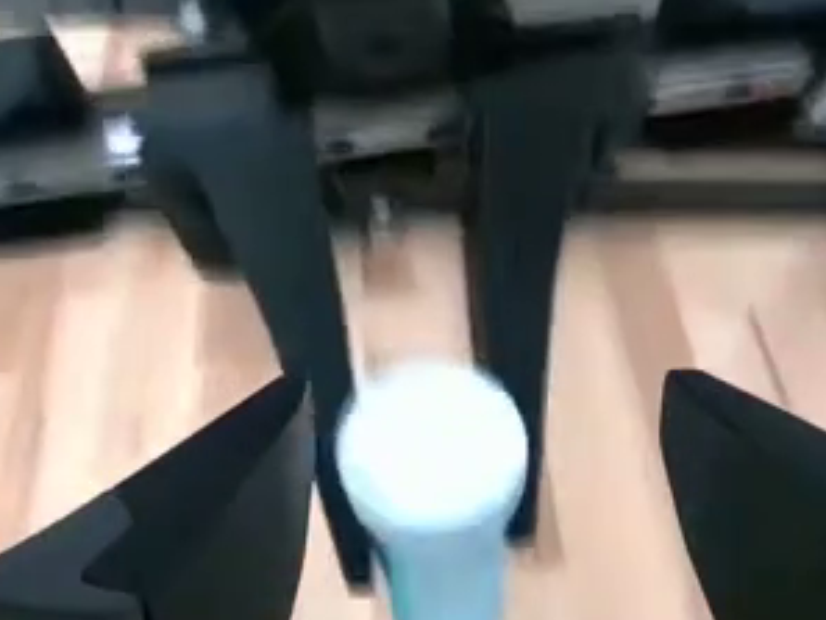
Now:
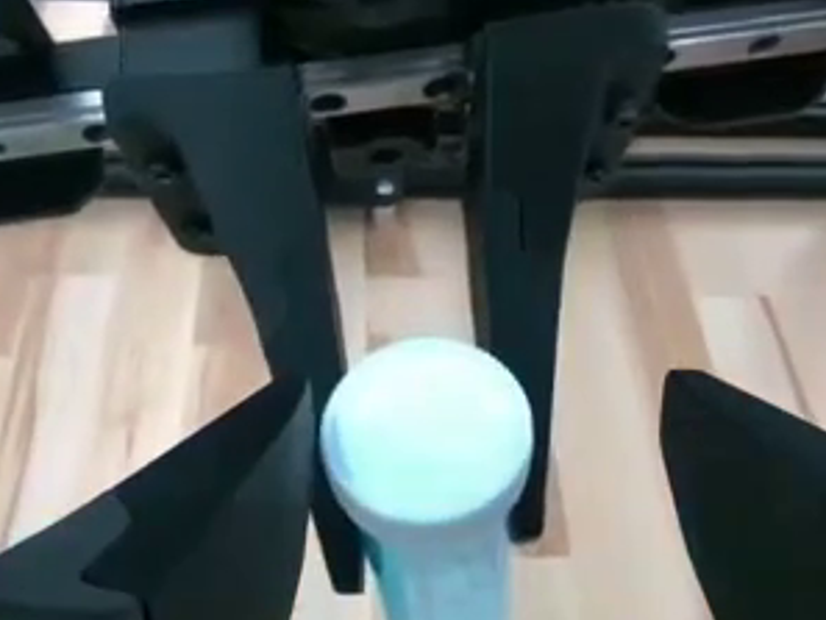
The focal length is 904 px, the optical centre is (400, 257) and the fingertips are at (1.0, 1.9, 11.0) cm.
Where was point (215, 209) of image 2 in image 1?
[236, 244]
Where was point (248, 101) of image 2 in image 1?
[266, 146]
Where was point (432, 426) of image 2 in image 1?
[434, 439]
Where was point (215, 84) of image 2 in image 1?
[236, 132]
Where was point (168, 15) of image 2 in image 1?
[192, 70]
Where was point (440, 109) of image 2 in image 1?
[441, 150]
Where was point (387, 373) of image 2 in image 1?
[394, 392]
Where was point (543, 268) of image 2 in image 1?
[536, 292]
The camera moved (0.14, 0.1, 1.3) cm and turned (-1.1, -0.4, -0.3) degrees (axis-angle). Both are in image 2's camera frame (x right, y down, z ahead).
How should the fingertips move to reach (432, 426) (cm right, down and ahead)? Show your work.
Match in image 1: (434, 439)
Lens distortion: small
Without the rotation = (434, 439) rotated by (1.1, 0.4, 0.3) degrees = (439, 421)
Parallax in x = 439 − 432 = 7 px, too small to triangulate
Depth ≈ 10.9 cm
Right of the camera = (x − centre x) × depth ÷ focal length = (432 − 400) × 10.9 ÷ 904 = 0.4 cm
Down from the camera = (y − centre y) × depth ÷ focal length = (426 − 257) × 10.9 ÷ 904 = 2.0 cm
From the fingertips = (right, down, depth) − fingertips = (0.4, 2.0, 10.9) − (1.0, 1.9, 11.0) = (-0.6, 0.1, -0.1) cm
Between the fingers? yes
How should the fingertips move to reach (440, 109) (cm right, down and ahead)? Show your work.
Match in image 1: (441, 150)
Lens distortion: small, but the shift is too small to rely on once the turn is undone
Depth ≈ 16.8 cm
Right of the camera = (x − centre x) × depth ÷ focal length = (440 − 400) × 16.8 ÷ 904 = 0.7 cm
Down from the camera = (y − centre y) × depth ÷ focal length = (109 − 257) × 16.8 ÷ 904 = -2.8 cm
From the fingertips = (right, down, depth) − fingertips = (0.7, -2.8, 16.8) − (1.0, 1.9, 11.0) = (-0.3, -4.7, 5.8) cm
Between the fingers? no
